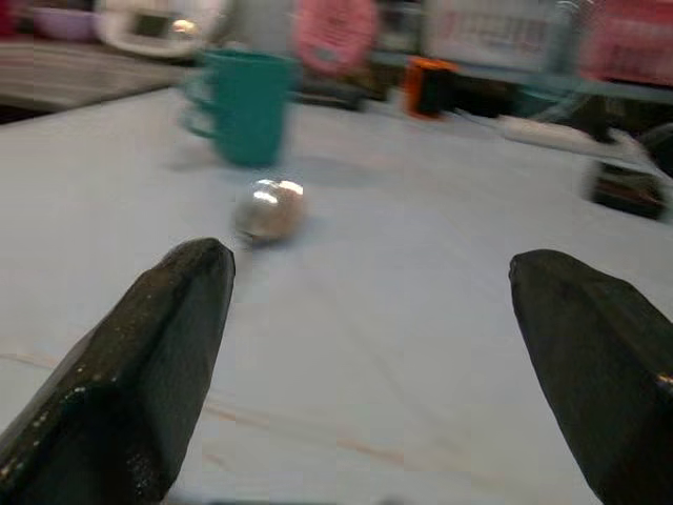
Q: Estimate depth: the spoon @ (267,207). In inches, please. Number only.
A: 10.7
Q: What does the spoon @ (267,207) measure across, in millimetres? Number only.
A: 47
